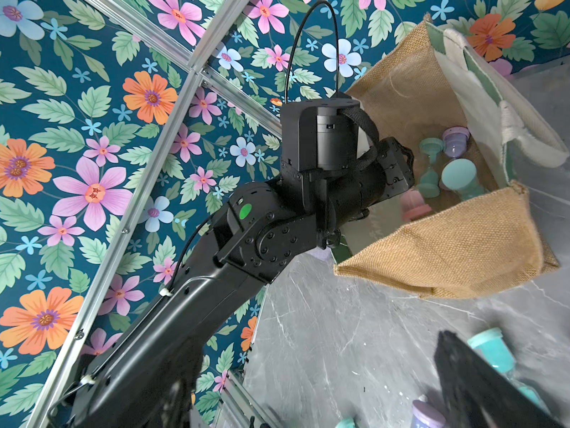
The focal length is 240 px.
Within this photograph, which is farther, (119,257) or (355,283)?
(119,257)

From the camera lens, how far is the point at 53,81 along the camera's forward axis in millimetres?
542

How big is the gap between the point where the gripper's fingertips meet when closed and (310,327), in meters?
0.511

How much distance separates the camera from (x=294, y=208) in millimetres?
216

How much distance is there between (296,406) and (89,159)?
0.678m

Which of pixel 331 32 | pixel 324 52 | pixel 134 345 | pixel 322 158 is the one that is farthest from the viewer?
pixel 324 52

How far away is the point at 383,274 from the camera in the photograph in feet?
0.976

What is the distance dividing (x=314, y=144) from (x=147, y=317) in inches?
7.97

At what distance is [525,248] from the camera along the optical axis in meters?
0.230

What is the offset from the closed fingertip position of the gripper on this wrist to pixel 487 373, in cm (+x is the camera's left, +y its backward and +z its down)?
(-4.7, 3.2, -0.6)

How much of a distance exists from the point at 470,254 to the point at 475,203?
8.9cm

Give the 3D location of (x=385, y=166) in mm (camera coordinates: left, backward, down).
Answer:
(-117, -264, -51)

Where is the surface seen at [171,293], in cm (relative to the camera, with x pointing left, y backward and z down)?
(9.5, -21.9, 6.4)

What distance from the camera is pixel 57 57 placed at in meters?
0.543

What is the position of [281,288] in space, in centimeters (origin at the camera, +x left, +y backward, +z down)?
(0.5, -69.3, 19.8)

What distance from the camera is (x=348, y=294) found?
0.510 metres

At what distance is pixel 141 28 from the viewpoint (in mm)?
595

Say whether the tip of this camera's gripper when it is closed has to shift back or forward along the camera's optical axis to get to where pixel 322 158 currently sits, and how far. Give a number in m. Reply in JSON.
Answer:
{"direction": "forward", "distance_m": 0.102}

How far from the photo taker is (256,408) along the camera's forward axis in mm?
613

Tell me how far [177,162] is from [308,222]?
57.7 cm

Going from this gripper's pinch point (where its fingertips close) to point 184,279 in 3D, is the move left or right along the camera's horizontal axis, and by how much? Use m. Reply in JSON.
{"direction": "left", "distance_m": 0.097}

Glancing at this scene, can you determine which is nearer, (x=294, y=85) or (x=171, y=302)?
(x=171, y=302)

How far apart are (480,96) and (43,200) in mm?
774

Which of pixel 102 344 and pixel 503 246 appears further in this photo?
pixel 102 344

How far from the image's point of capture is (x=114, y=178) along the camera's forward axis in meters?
0.601

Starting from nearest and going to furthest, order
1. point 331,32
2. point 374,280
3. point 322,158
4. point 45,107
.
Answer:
1. point 322,158
2. point 374,280
3. point 331,32
4. point 45,107

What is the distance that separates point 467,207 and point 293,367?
529mm
